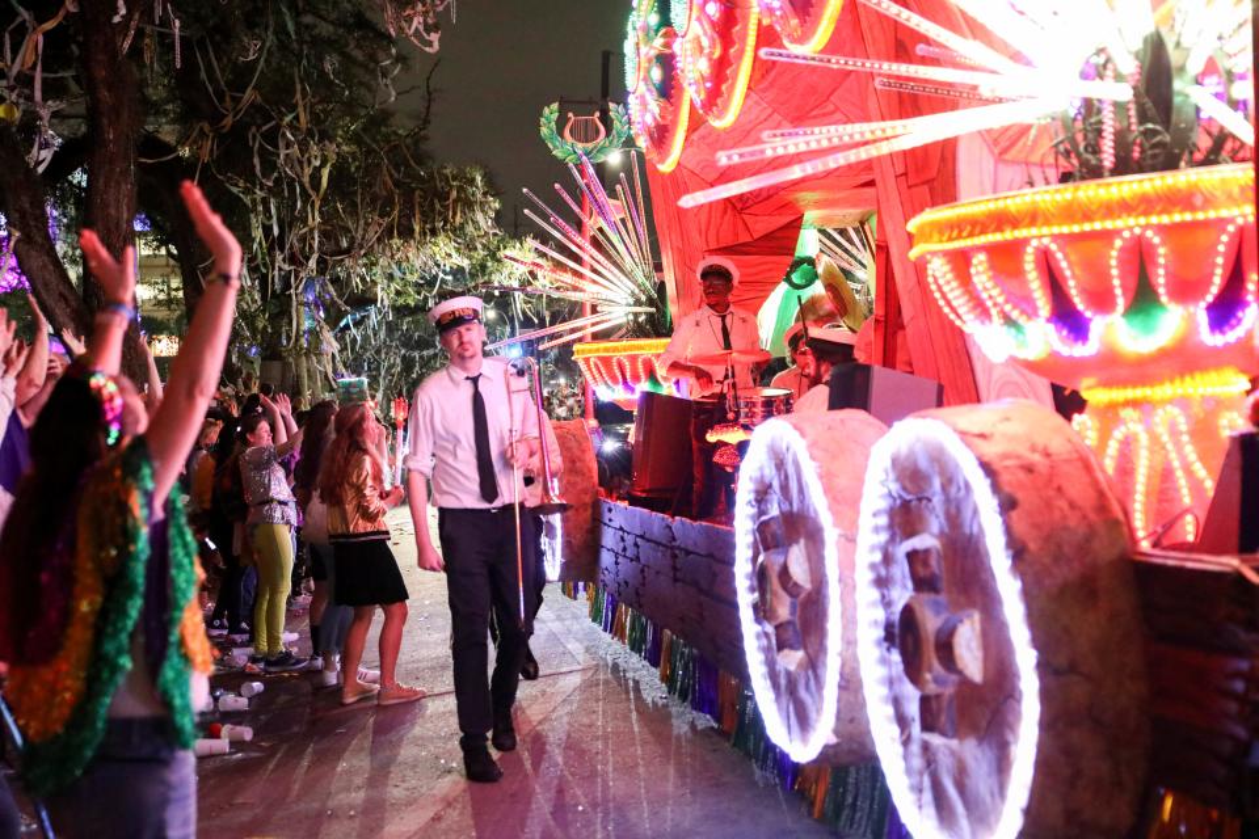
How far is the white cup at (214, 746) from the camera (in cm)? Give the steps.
Opposite edges: (195, 748), (230, 744)
True size: about 17.6 cm
Apparent size = sqrt((230 - 195)^2 + (748 - 744)^2) = 35 px
Focal length: about 1070 px
Depth = focal length * true size / apparent size = 1070 * 17.6 / 35 = 538.1 cm
